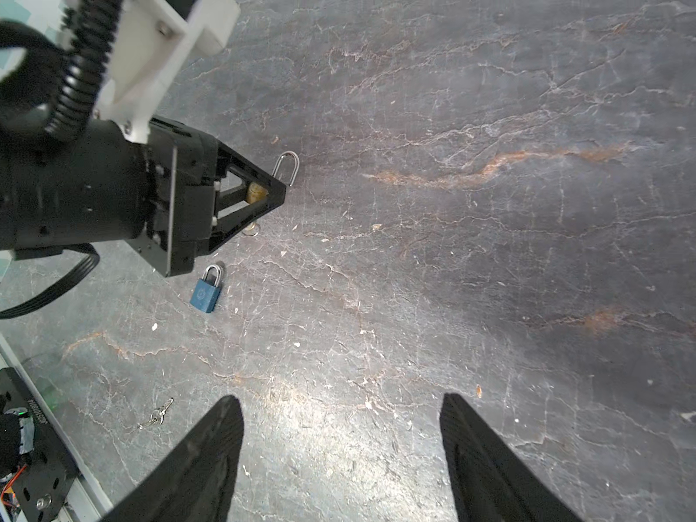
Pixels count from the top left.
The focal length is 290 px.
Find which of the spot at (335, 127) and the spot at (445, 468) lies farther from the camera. The farther one is the spot at (335, 127).
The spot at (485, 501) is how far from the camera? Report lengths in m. 0.074 m.
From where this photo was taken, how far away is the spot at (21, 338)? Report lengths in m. Somewhere near 0.392 m.
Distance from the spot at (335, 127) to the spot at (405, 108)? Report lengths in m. About 0.065 m, straight-line.
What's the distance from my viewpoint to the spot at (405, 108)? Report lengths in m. 0.247 m, roughly.
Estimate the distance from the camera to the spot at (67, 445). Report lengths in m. It's roughly 0.323 m from the lens.
